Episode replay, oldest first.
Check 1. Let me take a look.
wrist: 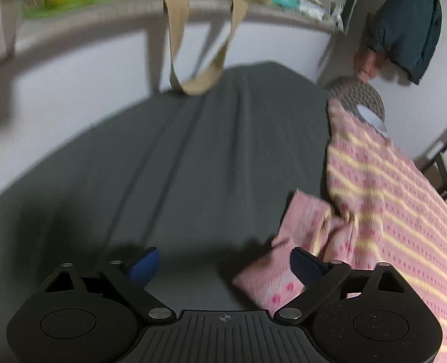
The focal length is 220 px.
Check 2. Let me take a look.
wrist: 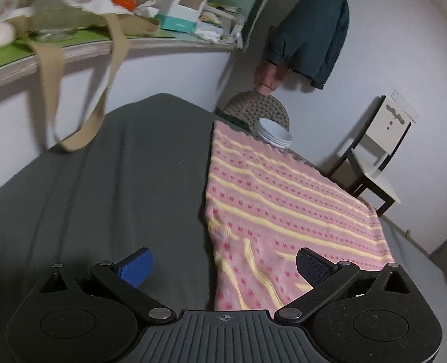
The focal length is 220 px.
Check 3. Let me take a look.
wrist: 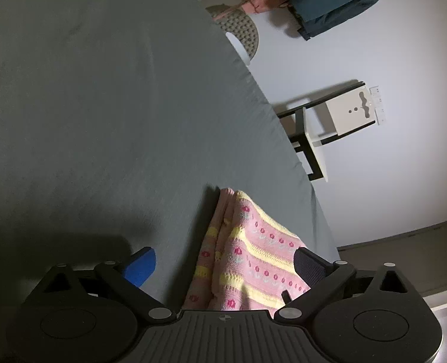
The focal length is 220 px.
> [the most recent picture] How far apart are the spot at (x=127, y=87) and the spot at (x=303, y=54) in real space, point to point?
~58.7 inches.
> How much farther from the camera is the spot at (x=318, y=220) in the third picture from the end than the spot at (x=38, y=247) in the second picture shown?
3.1 inches.
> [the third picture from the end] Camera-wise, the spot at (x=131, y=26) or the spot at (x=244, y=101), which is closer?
The spot at (x=131, y=26).
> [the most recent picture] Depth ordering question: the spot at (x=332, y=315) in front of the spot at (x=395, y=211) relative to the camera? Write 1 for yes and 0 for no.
1
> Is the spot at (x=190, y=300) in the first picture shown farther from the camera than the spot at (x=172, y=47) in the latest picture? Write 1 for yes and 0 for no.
0
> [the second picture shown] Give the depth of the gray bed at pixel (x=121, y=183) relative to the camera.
~10.4 inches.
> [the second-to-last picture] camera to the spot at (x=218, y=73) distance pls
~43.4 inches.
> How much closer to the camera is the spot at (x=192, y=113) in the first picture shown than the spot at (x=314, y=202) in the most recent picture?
13.5 inches.
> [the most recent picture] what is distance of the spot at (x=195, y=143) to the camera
~9.3 inches.
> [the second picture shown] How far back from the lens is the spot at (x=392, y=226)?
~69.5 inches.
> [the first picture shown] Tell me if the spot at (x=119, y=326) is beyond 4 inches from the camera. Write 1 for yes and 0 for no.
0
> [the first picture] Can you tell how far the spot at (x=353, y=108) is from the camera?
~44.8 inches.
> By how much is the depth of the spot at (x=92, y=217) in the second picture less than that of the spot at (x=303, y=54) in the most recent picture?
41.6 inches.
